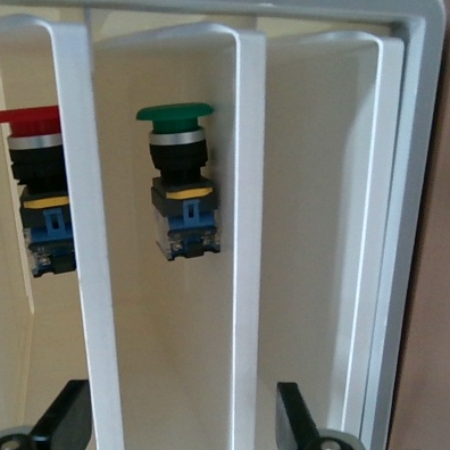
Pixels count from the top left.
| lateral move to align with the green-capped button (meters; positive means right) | -0.008 |
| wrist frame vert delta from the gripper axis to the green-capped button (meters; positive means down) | -0.121 |
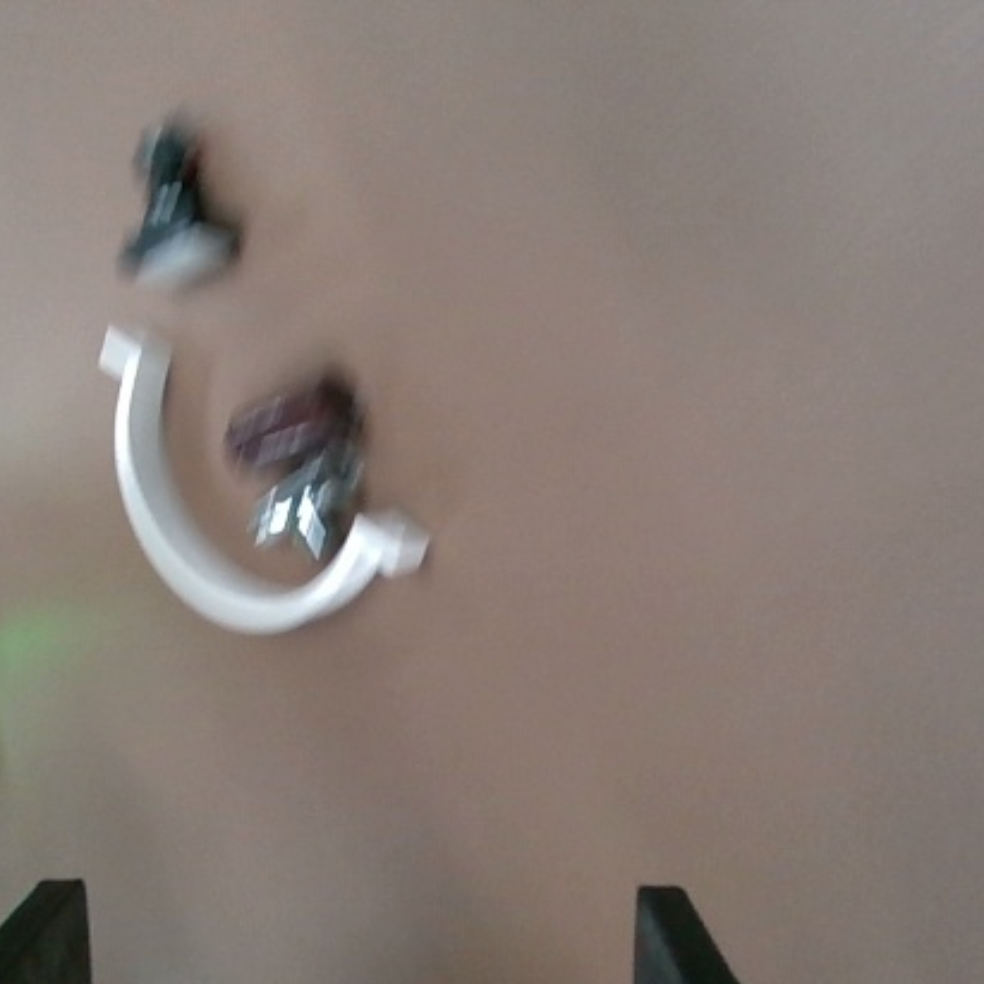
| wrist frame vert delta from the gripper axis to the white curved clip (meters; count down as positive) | -0.059 |
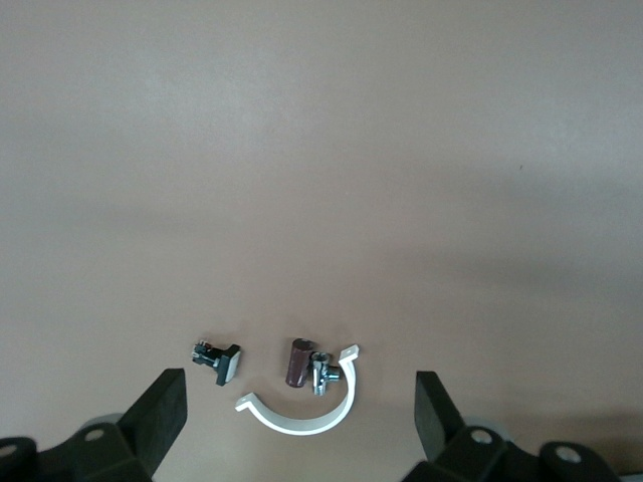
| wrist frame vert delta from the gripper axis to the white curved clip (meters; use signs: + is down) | +0.230 |
